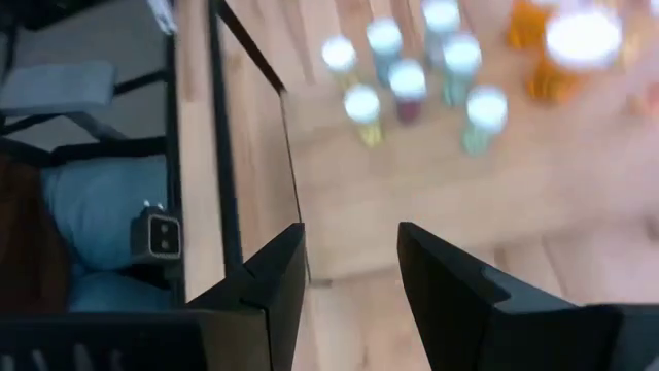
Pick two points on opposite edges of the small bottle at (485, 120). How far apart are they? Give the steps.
Physical size ≈ 2.5 cm
Edge pixels: (467, 118), (504, 123)
Size in pixels = √((504 − 467)² + (123 − 118)²) = 37 px
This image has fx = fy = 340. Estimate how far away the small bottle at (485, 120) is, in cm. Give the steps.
Distance = focal length × physical size ÷ size in pixels = 340 × 2.5 ÷ 37 = 23.0 cm
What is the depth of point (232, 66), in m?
0.440
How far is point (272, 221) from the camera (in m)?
0.367
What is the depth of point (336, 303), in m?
0.327
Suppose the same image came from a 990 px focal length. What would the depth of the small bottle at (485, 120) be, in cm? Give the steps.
Distance = focal length × physical size ÷ size in pixels = 990 × 2.5 ÷ 37 = 66.9 cm
